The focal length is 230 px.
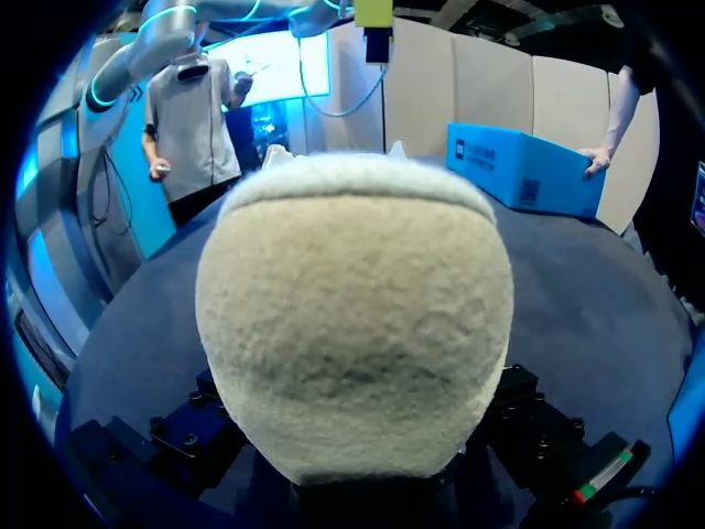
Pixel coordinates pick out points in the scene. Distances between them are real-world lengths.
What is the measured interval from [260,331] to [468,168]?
0.57m

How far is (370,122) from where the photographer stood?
1.54 metres

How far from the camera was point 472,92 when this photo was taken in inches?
55.23

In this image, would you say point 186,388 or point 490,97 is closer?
point 186,388

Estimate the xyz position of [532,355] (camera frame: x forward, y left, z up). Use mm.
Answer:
(126, -117, -60)

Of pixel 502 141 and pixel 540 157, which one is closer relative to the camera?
pixel 540 157

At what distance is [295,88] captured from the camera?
4.302ft

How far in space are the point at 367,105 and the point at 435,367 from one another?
1.93 metres

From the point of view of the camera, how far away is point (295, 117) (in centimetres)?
168.4

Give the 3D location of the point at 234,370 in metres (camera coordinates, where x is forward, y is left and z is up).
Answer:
(0.045, 0.032, -0.024)

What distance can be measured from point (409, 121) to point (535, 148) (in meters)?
1.60

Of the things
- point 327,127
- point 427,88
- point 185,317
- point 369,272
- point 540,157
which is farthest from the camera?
point 327,127

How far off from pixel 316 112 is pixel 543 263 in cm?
206.6

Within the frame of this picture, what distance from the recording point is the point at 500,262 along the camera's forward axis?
0.05 m

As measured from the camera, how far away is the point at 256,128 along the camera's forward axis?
5.569 ft

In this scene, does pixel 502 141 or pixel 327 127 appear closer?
pixel 502 141

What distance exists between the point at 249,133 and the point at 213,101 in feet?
3.99

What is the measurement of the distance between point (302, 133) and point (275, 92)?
525mm

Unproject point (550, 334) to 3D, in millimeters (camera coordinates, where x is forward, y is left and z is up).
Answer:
(137, -144, -50)

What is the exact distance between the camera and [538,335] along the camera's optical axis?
13.9 centimetres

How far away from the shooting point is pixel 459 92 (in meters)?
1.43

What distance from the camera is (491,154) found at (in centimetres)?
37.0

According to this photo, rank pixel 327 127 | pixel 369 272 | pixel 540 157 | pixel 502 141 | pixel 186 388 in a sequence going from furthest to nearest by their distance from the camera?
pixel 327 127 → pixel 502 141 → pixel 540 157 → pixel 186 388 → pixel 369 272
